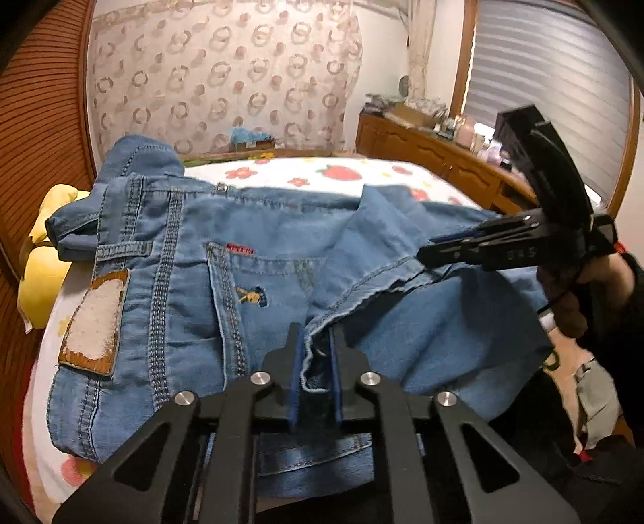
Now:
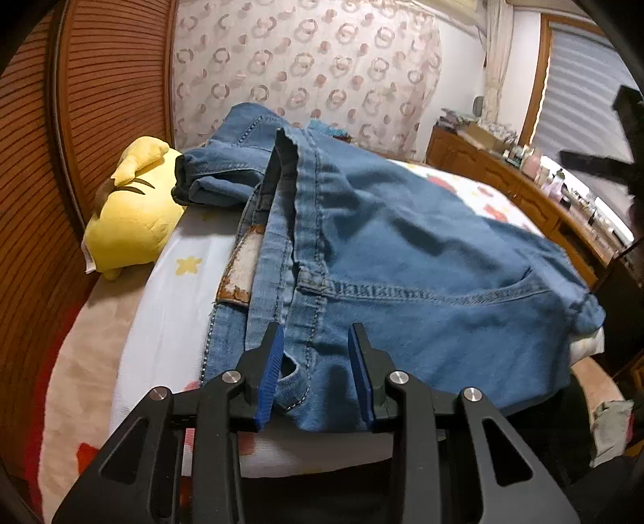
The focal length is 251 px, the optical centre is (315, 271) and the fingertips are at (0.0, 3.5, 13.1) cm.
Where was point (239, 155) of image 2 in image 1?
[95, 204]
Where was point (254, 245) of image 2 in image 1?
[85, 305]
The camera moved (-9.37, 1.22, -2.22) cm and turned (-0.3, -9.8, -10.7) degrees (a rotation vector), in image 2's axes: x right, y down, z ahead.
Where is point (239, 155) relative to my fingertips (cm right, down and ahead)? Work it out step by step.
In image 1: (95, 204)
Lens distortion: too large to triangulate
Depth ≈ 22.4 cm
Right of the camera ≈ -7.6 cm
Down from the camera ≈ -11.6 cm
Offset = (right, down, depth) - fingertips = (-7.6, -11.6, 22.4) - (0.0, 3.5, 13.1) = (-7.6, -15.1, 9.3) cm
Would closing now pinch that exact spot? no
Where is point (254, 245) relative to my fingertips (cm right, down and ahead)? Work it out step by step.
In image 1: (85, 305)
Lens distortion: too large to triangulate
Depth ≈ 15.9 cm
Right of the camera = (x - centre x) · depth / focal length = (254 - 315) · 15.9 / 251 = -3.9 cm
Down from the camera = (y - centre y) · depth / focal length = (245 - 271) · 15.9 / 251 = -1.6 cm
Offset = (right, down, depth) - fingertips = (-3.9, -1.6, 15.9) - (0.0, 3.5, 13.1) = (-3.9, -5.1, 2.8) cm
Would closing now pinch that exact spot? no
